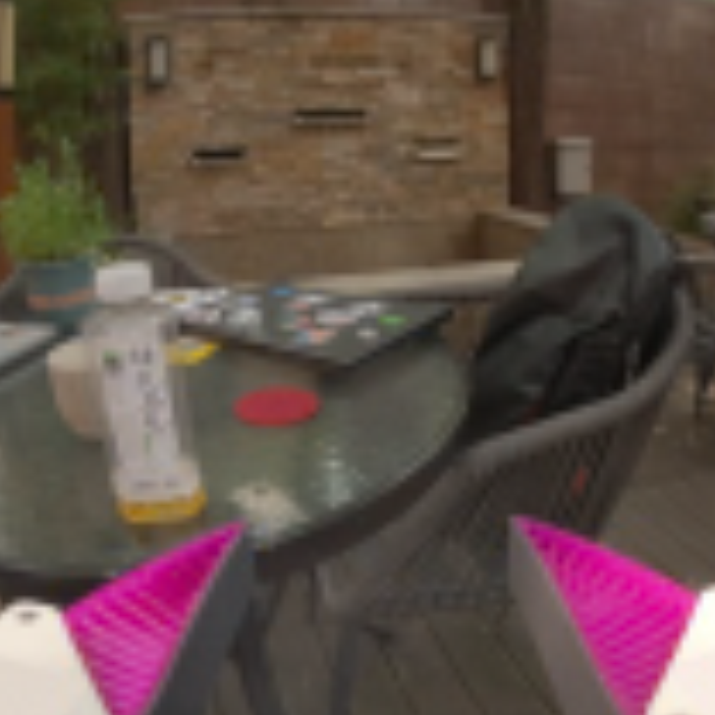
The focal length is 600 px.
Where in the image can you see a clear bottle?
(134,402)

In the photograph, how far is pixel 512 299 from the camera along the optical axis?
0.90 metres

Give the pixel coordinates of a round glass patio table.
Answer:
(24,457)

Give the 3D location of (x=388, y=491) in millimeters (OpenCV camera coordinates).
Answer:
(25, 111, 487)

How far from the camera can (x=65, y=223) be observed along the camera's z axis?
34.26 inches

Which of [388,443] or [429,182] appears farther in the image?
[429,182]

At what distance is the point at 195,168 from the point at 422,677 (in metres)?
3.21

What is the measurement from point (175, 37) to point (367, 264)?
6.413 ft

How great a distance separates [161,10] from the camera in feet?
10.31

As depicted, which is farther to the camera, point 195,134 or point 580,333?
point 195,134

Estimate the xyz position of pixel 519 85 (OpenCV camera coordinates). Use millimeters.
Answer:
(1125, -1877, 3780)

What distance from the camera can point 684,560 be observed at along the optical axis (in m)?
1.34

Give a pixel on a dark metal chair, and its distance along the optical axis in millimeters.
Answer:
(519, 436), 606 millimeters

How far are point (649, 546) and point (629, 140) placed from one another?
12.770 feet

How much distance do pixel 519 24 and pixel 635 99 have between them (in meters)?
1.29

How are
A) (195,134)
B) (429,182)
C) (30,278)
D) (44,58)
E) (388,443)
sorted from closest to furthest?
(388,443) → (30,278) → (44,58) → (195,134) → (429,182)

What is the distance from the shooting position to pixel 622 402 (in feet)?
2.13

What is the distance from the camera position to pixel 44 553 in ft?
1.28

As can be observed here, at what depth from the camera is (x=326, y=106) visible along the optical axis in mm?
3573

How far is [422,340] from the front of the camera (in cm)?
82.1
